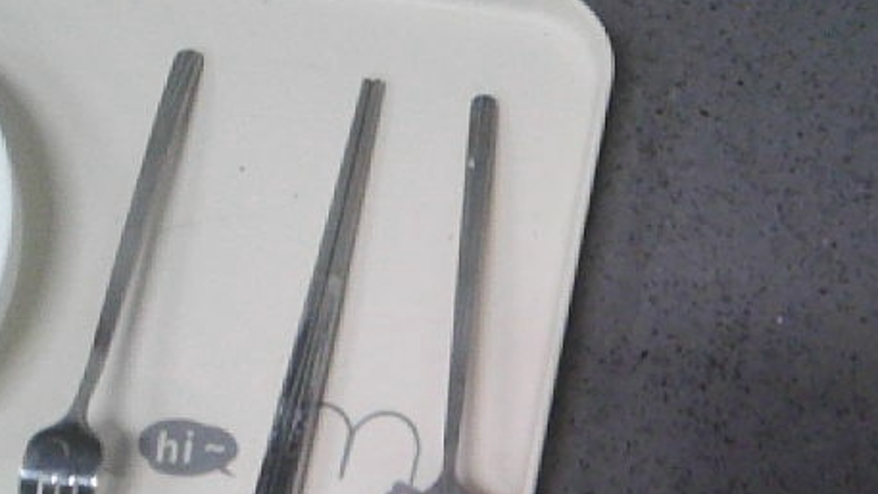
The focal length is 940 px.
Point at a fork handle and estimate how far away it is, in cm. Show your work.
Position in the image: (162, 150)
Edges: (82, 422), (192, 50)
Size in pixels = √((192 − 82)² + (422 − 50)²) = 388 px
Physical size ≈ 13.7 cm
Distance from the camera = focal length × physical size ÷ size in pixels = 940 × 13.7 ÷ 388 = 33.2 cm
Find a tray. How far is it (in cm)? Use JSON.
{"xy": [81, 6], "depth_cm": 34.6}
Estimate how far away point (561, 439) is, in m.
0.30
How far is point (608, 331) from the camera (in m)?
0.31
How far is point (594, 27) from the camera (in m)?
0.33
